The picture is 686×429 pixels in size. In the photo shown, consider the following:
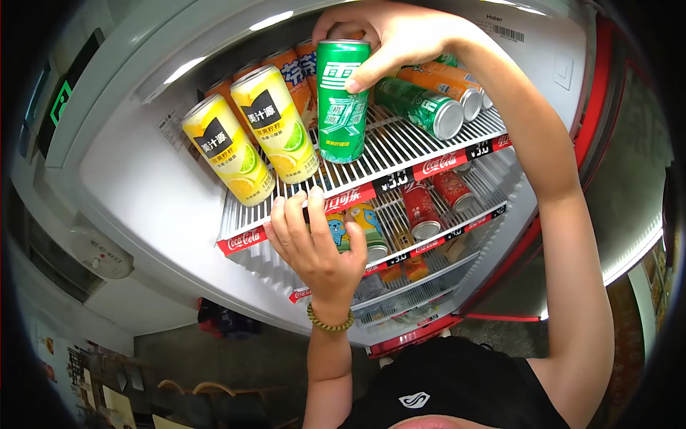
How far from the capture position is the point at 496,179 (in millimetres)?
409

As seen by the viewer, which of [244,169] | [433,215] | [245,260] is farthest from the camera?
[433,215]

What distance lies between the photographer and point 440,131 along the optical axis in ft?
0.758

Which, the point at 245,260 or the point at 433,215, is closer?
the point at 245,260

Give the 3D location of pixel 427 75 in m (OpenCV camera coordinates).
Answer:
(0.131, -0.221, 0.273)

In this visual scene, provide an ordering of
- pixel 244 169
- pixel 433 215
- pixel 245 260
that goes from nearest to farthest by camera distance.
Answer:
pixel 244 169, pixel 245 260, pixel 433 215

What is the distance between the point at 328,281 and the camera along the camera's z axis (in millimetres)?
249

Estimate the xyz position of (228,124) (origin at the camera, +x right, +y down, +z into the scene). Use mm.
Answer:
(-120, -96, 191)

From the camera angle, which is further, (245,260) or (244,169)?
(245,260)

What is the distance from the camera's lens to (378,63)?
0.153 meters

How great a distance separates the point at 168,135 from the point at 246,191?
0.135m

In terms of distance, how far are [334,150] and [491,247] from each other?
563 mm

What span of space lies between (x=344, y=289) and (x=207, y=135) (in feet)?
0.783

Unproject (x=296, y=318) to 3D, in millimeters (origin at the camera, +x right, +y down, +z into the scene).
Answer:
(-92, 195, 384)

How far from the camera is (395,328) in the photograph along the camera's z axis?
3.598 feet

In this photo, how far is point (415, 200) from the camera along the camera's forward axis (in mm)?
398

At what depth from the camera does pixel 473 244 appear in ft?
2.031

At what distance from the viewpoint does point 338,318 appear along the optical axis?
0.937 feet

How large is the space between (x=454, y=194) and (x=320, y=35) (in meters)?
0.355

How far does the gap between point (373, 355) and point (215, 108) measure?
1.327 meters

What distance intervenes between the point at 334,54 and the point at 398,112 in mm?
140

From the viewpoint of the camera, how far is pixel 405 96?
0.827 ft
